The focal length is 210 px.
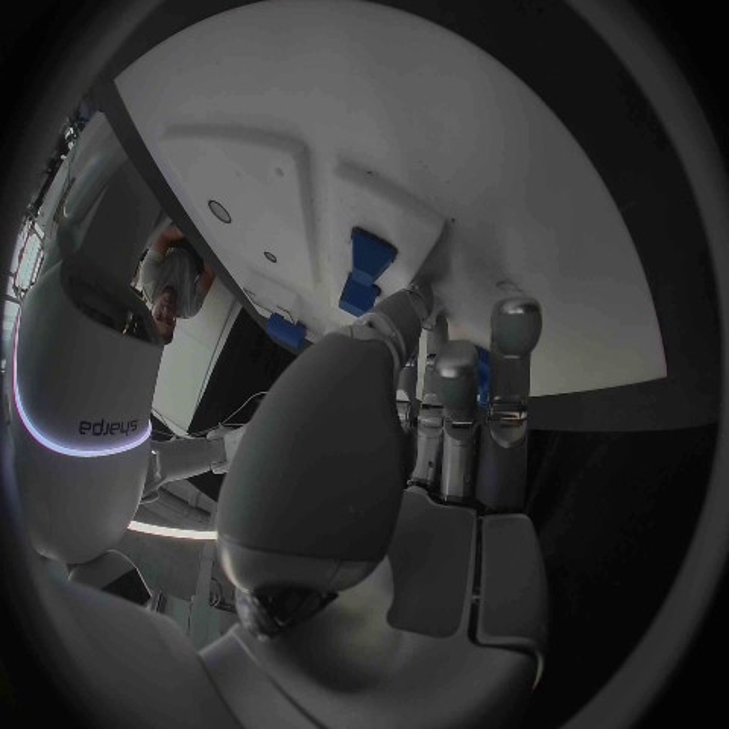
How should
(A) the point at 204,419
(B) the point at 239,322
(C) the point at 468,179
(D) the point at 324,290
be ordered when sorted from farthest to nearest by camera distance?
1. (B) the point at 239,322
2. (A) the point at 204,419
3. (D) the point at 324,290
4. (C) the point at 468,179

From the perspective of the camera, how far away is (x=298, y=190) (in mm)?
83

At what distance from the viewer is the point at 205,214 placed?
12.2cm

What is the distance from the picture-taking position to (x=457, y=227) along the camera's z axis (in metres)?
0.079

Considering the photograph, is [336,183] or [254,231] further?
[254,231]

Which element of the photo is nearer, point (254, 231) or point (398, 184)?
point (398, 184)

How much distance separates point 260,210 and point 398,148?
0.090 meters

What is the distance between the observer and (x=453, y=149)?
0.053m

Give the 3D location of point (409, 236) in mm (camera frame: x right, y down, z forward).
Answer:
(19, -47, 85)

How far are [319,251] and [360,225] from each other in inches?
2.22

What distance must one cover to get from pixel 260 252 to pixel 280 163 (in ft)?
0.310

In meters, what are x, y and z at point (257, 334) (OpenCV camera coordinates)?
(-0.856, -0.193, 1.452)

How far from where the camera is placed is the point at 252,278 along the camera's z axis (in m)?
0.212

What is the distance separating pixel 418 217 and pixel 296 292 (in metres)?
0.175

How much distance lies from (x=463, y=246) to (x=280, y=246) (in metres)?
0.122

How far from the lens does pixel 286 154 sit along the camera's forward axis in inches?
2.66

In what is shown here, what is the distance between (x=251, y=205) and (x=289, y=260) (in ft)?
0.154

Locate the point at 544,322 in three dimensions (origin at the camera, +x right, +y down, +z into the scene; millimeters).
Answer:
(107, -21, 95)

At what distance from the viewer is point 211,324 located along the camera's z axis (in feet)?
4.383

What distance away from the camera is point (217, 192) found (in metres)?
0.097

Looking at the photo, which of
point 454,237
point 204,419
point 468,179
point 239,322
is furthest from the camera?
point 239,322

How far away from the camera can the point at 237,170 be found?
7.9 centimetres

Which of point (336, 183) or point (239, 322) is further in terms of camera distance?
point (239, 322)
